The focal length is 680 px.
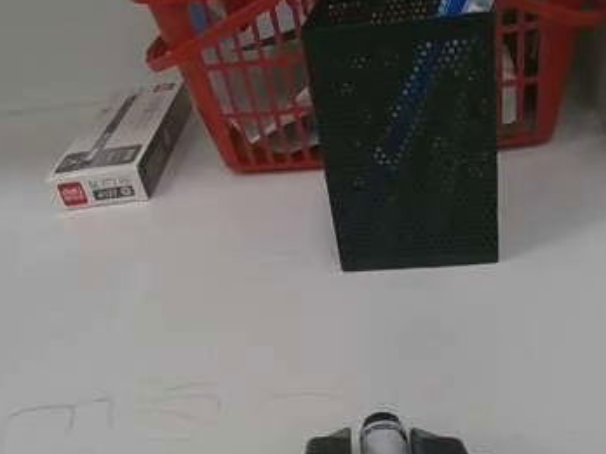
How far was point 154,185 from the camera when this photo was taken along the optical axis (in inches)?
16.77

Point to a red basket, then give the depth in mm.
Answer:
[256,0], 341 mm

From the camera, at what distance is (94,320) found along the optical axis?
0.318 m

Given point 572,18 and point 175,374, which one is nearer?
point 175,374

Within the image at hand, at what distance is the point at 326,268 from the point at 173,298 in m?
0.073

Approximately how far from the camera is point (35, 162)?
0.497 m

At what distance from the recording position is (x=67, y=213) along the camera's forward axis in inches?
16.52

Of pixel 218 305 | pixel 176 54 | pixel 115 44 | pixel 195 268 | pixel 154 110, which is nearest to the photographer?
pixel 218 305

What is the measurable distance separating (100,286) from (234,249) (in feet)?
0.224

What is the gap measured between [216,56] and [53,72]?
26.4 centimetres

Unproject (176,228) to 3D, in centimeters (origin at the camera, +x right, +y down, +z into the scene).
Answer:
(-6.9, 0.2, 38.0)

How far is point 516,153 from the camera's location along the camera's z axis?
15.04 inches

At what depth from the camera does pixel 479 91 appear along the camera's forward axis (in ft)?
0.861

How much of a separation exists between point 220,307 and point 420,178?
106mm

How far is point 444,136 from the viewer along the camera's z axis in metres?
0.274

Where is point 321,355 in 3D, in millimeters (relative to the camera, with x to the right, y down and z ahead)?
(7, 52, 269)

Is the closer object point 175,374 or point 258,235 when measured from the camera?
point 175,374

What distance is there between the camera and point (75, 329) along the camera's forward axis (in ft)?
1.035
